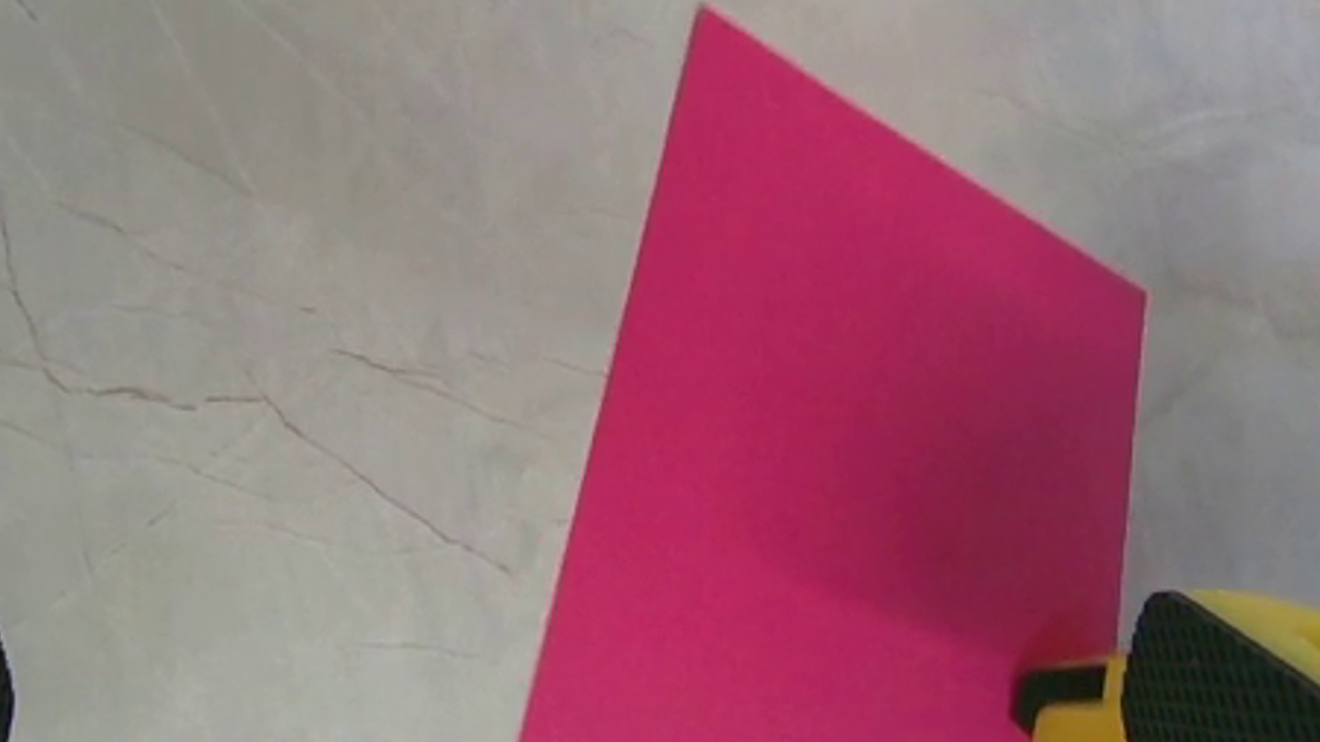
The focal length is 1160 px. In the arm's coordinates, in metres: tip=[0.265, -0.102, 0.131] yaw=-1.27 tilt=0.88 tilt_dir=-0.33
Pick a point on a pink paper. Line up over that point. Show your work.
Pink paper: pixel (852, 508)
Where the gripper would land: (142, 567)
Offset right in the picture ≈ 0.165 m
Offset up in the picture ≈ 0.005 m
Picture right, in the arm's axes = (cos(yaw), sin(yaw)) = (cos(-1.27), sin(-1.27)) = (0.296, -0.955)
Picture up, in the arm's axes = (-sin(yaw), cos(yaw)) = (0.955, 0.296)
Move = offset right × picture right + offset up × picture up = 0.165 × (0.296, -0.955) + 0.005 × (0.955, 0.296) = (0.054, -0.156) m
New position = tip + move = (0.265, -0.102) + (0.054, -0.156) = (0.319, -0.258) m
Length of the move = √(0.054² + (-0.156)²) = 0.165 m
Already lined up (within 0.02 m)? 0.165 ≥ 0.02, so no
